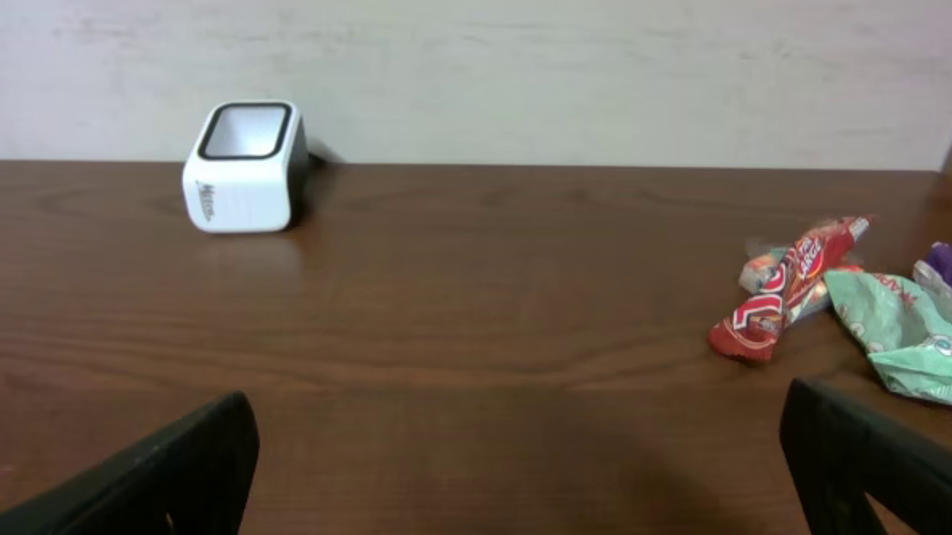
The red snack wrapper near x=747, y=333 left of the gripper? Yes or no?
no

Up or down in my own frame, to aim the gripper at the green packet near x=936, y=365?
down

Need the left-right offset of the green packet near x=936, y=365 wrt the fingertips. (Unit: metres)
right by 0.246 metres

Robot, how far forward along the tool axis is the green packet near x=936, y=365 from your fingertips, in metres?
approx. 0.172 metres

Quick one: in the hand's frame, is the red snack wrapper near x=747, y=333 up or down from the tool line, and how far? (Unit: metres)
down by 0.120 metres

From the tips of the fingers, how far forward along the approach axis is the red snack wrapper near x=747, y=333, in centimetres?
approx. 21.0 centimetres

